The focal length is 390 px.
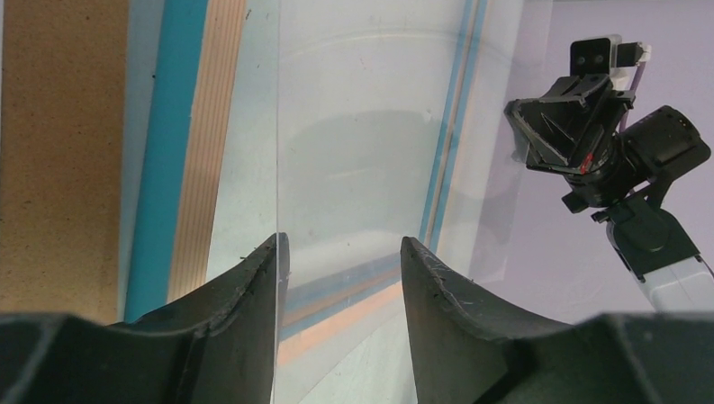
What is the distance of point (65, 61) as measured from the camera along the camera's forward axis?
0.097 metres

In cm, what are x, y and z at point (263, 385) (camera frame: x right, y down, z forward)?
(-2.4, 4.7, 9.8)

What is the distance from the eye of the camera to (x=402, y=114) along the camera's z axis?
1.006ft

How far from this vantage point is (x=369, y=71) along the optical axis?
24.4 cm

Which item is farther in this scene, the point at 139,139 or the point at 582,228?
the point at 582,228

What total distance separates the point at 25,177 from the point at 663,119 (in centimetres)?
49.5

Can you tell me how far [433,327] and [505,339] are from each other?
1.70 inches

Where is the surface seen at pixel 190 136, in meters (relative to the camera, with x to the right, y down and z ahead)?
(-0.054, -0.021, 0.125)

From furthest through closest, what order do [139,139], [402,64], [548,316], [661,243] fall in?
[548,316] → [661,243] → [402,64] → [139,139]

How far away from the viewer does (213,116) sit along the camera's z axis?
138 millimetres

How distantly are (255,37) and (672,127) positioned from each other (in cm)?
42.0

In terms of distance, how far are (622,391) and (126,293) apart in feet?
0.448

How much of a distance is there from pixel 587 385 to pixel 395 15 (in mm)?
263

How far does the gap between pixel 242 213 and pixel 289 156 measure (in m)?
0.039

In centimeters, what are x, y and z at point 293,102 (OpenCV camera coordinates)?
(-3.1, -4.8, 18.5)

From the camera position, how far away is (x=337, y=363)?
0.972 ft

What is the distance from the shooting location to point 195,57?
124 mm

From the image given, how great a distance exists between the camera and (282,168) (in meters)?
0.188

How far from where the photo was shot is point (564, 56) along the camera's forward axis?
68.4 centimetres

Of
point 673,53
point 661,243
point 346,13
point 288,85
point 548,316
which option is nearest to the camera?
point 288,85

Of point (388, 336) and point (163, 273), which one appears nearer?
point (163, 273)

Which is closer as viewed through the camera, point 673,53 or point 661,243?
point 661,243

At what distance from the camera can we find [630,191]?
41.6cm
